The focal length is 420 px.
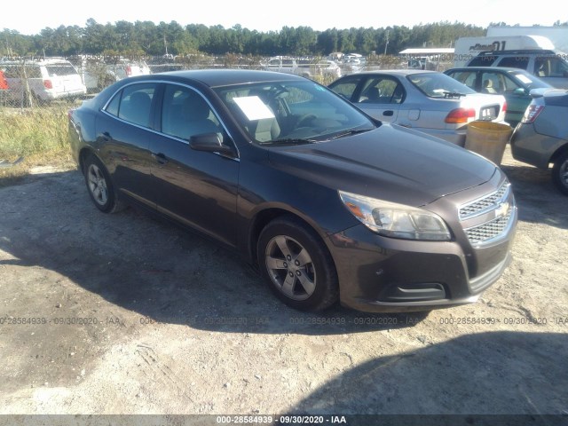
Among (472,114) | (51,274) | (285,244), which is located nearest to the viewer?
(285,244)

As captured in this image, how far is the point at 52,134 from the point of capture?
28.1 ft

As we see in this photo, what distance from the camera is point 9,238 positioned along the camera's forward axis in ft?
14.9

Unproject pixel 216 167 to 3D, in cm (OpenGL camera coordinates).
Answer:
(-53, 36, -330)

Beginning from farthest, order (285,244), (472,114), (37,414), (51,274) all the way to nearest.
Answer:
(472,114) → (51,274) → (285,244) → (37,414)

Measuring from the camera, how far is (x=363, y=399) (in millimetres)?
2365

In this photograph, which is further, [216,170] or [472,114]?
[472,114]

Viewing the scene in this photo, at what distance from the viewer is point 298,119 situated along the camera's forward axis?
3.64 metres

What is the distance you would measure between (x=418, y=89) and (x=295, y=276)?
4666 mm

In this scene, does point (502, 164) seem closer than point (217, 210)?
No

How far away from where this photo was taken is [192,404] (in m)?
2.38

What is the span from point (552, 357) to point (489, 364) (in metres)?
0.43

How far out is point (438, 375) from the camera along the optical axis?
2.52 meters

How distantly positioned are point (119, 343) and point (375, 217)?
1.94 meters

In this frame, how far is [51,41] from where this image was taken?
5369 cm

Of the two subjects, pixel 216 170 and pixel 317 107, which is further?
pixel 317 107

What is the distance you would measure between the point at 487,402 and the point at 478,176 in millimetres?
1480

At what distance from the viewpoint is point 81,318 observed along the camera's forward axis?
317cm

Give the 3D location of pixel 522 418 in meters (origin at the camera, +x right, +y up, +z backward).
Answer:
(1.27, -1.10, -2.22)

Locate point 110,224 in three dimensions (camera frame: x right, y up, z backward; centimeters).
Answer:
(-201, -14, -481)

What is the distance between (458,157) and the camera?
323cm

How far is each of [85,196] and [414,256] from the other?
481 cm

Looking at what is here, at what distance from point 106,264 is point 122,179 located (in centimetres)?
97
